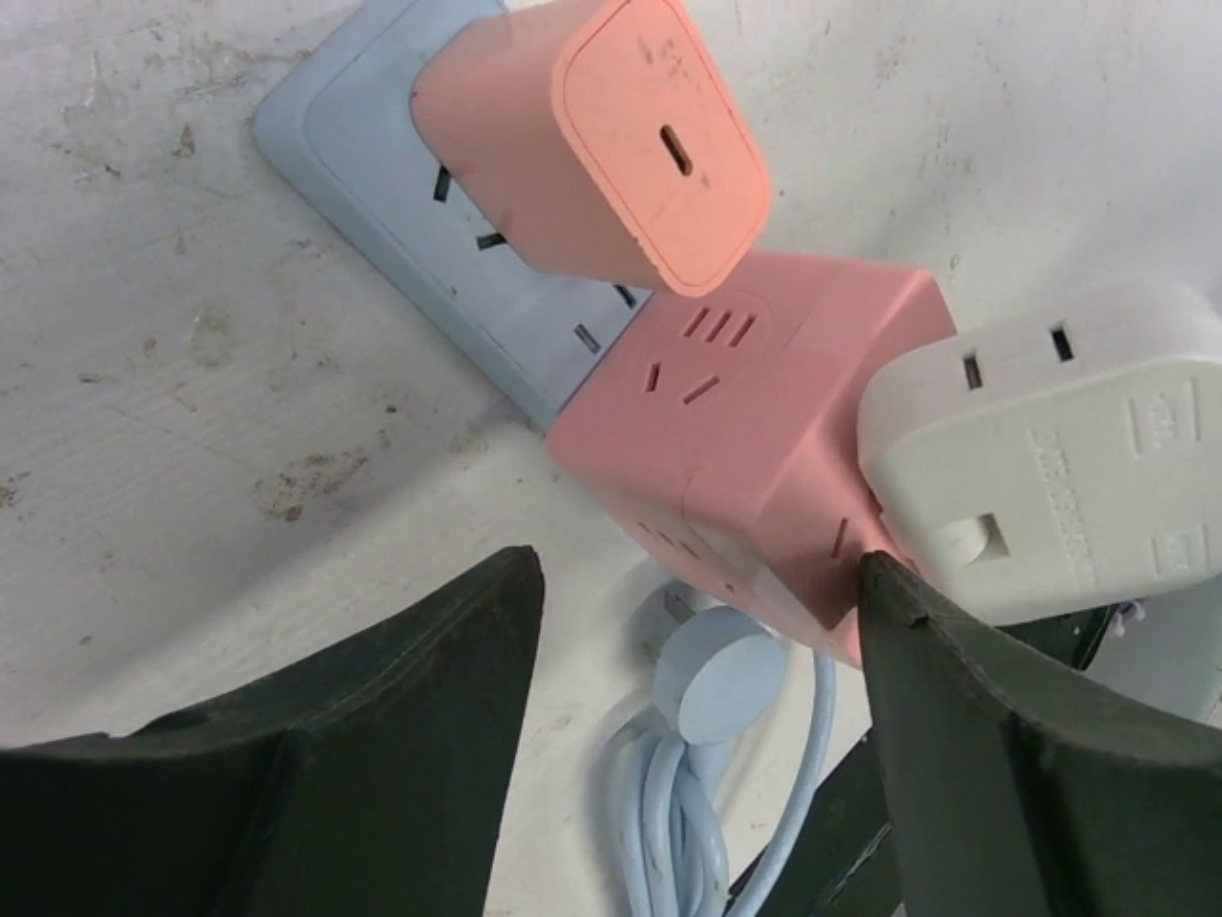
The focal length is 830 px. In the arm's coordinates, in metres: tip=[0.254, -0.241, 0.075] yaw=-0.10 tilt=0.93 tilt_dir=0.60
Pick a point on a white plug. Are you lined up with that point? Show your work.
White plug: at (1056, 449)
Where the gripper would land, going straight down: (696, 562)
Offset right in the image ≈ 0.027 m
Offset up in the image ≈ 0.027 m
Image right, in the arm's axes = (cos(yaw), sin(yaw)) = (cos(-0.10), sin(-0.10)) = (0.995, -0.100)
Image up, in the arm's axes = (-sin(yaw), cos(yaw)) = (0.100, 0.995)
Move = offset right × image right + offset up × image up = 0.027 × (0.995, -0.100) + 0.027 × (0.100, 0.995) = (0.030, 0.024) m
Goal = tip + move = (0.254, -0.241) + (0.030, 0.024) = (0.284, -0.217) m
Length of the move = √(0.030² + 0.024²) = 0.038 m
Lined up (within 0.02 m)? 0.038 ≥ 0.02, so no
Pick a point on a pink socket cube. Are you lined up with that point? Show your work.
Pink socket cube: at (722, 440)
Where the gripper would land, going straight down: (696, 562)
Offset right in the image ≈ 0.002 m
Offset up in the image ≈ 0.024 m
Image right, in the arm's axes = (cos(yaw), sin(yaw)) = (cos(-0.10), sin(-0.10)) = (0.995, -0.100)
Image up, in the arm's axes = (-sin(yaw), cos(yaw)) = (0.100, 0.995)
Move = offset right × image right + offset up × image up = 0.002 × (0.995, -0.100) + 0.024 × (0.100, 0.995) = (0.004, 0.024) m
Goal = tip + move = (0.254, -0.241) + (0.004, 0.024) = (0.258, -0.217) m
Length of the move = √(0.004² + 0.024²) = 0.024 m
Lined up (within 0.02 m)? 0.024 ≥ 0.02, so no
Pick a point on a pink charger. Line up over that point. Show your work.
Pink charger: at (589, 134)
Where the gripper would land, going straight down: (696, 562)
Offset right in the image ≈ -0.021 m
Offset up in the image ≈ 0.071 m
Image right, in the arm's axes = (cos(yaw), sin(yaw)) = (cos(-0.10), sin(-0.10)) = (0.995, -0.100)
Image up, in the arm's axes = (-sin(yaw), cos(yaw)) = (0.100, 0.995)
Move = offset right × image right + offset up × image up = -0.021 × (0.995, -0.100) + 0.071 × (0.100, 0.995) = (-0.014, 0.073) m
Goal = tip + move = (0.254, -0.241) + (-0.014, 0.073) = (0.240, -0.168) m
Length of the move = √((-0.014)² + 0.073²) = 0.074 m
Lined up before moving (within 0.02 m)? 0.074 ≥ 0.02, so no
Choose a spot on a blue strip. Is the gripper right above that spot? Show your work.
Blue strip: at (350, 125)
Where the gripper would land, going straight down: (696, 562)
Offset right in the image ≈ -0.033 m
Offset up in the image ≈ 0.074 m
Image right, in the arm's axes = (cos(yaw), sin(yaw)) = (cos(-0.10), sin(-0.10)) = (0.995, -0.100)
Image up, in the arm's axes = (-sin(yaw), cos(yaw)) = (0.100, 0.995)
Move = offset right × image right + offset up × image up = -0.033 × (0.995, -0.100) + 0.074 × (0.100, 0.995) = (-0.025, 0.077) m
Goal = tip + move = (0.254, -0.241) + (-0.025, 0.077) = (0.229, -0.164) m
Length of the move = √((-0.025)² + 0.077²) = 0.081 m
Lined up (within 0.02 m)? 0.081 ≥ 0.02, so no
